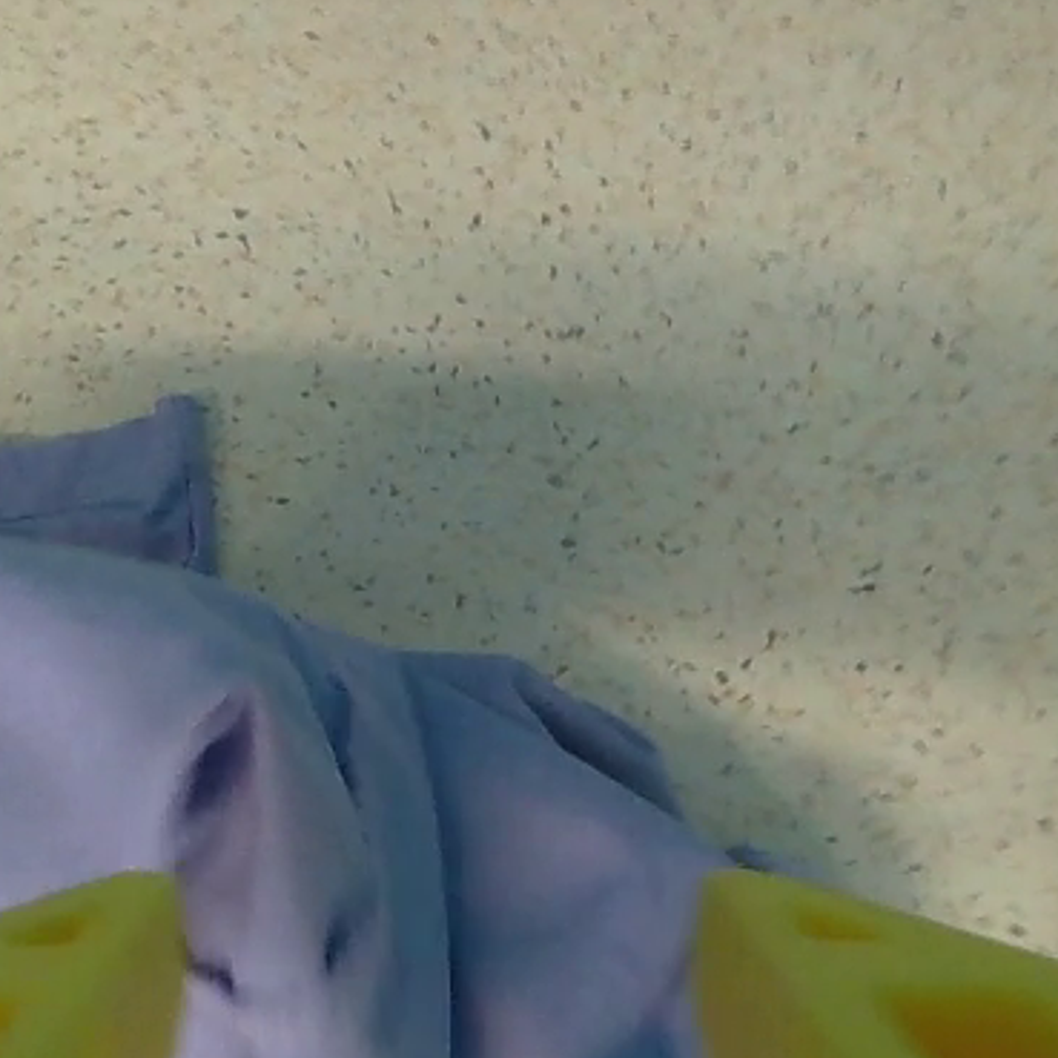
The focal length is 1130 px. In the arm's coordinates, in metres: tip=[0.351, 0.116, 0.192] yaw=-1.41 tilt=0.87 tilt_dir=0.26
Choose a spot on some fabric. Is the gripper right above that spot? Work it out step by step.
Fabric: at (379, 1016)
Going straight down, the gripper lands at: (510, 959)
Gap right in the image ≈ -0.020 m
Gap up in the image ≈ -0.010 m
Image right, in the arm's axes = (cos(yaw), sin(yaw)) = (cos(-1.41), sin(-1.41)) = (0.160, -0.987)
Image up, in the arm's axes = (-sin(yaw), cos(yaw)) = (0.987, 0.160)
Move = gap right × image right + gap up × image up = -0.020 × (0.160, -0.987) + (-0.010) × (0.987, 0.160) = (-0.013, 0.018) m
Target = tip + move = (0.351, 0.116) + (-0.013, 0.018) = (0.338, 0.134) m
Length of the move = √((-0.013)² + 0.018²) = 0.022 m
Lined up (within 0.02 m)? 0.022 ≥ 0.02, so no
